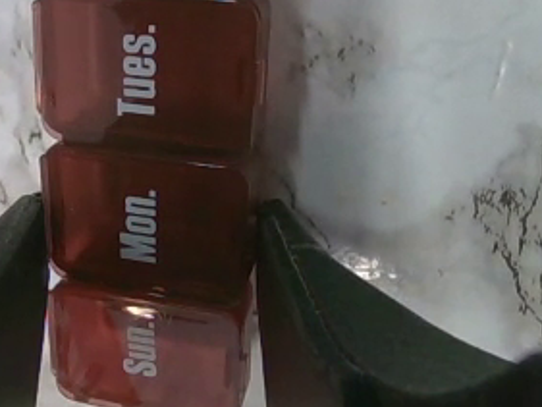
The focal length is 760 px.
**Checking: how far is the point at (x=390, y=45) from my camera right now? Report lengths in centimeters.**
Somewhere near 13.6 cm.

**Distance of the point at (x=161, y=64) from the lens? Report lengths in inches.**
Its depth is about 4.8 in.

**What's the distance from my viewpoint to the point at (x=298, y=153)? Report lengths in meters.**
Its depth is about 0.148 m.

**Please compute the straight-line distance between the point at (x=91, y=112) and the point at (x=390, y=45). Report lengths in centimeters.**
Estimated: 5.5 cm.

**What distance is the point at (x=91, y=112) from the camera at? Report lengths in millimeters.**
It's about 127 mm away.

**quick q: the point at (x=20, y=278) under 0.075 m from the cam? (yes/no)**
no

